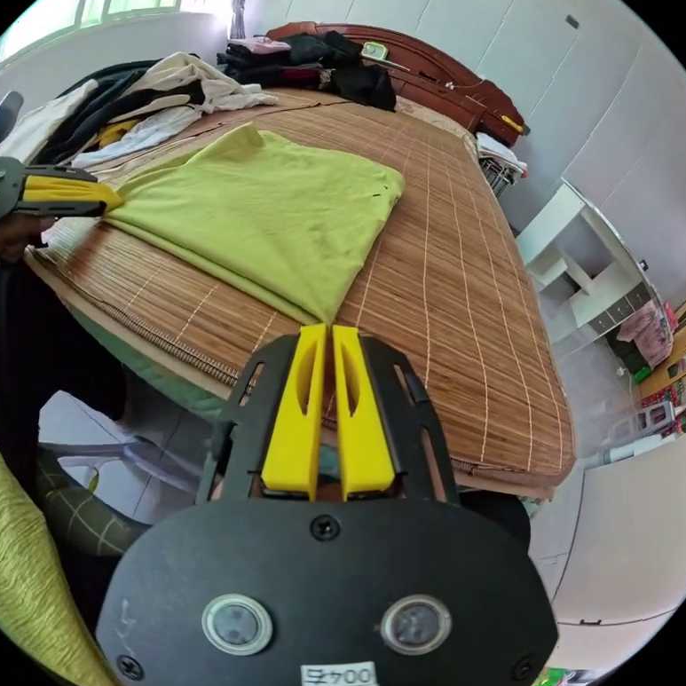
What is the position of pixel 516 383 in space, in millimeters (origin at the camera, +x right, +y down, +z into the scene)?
(188, 44, 230)

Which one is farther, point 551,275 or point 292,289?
point 551,275

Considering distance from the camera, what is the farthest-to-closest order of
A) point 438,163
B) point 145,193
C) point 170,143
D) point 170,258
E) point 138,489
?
point 438,163 > point 138,489 > point 170,143 > point 145,193 > point 170,258

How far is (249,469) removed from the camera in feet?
0.196

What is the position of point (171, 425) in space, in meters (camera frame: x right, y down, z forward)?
(-0.485, 0.238, 0.581)

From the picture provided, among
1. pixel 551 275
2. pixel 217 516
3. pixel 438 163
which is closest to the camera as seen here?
pixel 217 516

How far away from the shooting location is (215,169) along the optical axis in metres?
0.270

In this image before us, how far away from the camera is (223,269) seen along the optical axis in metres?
0.182

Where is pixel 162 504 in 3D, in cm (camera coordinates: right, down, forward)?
(-48.0, 44.0, 47.3)

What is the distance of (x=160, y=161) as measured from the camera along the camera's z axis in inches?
11.17

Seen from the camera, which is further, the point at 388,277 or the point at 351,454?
the point at 388,277

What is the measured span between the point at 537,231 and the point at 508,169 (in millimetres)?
494

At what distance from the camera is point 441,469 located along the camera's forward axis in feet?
0.210

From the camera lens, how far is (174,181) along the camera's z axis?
22.9 centimetres

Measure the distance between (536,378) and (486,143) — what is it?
1.900m

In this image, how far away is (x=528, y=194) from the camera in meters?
1.636

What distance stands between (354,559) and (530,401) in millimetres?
271

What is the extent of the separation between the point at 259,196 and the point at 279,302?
0.607 ft

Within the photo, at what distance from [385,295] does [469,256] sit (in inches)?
9.17

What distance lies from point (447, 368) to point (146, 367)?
263 millimetres

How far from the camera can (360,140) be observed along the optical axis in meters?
0.552

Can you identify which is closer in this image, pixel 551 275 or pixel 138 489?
pixel 138 489

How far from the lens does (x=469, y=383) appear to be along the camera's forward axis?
0.677 ft
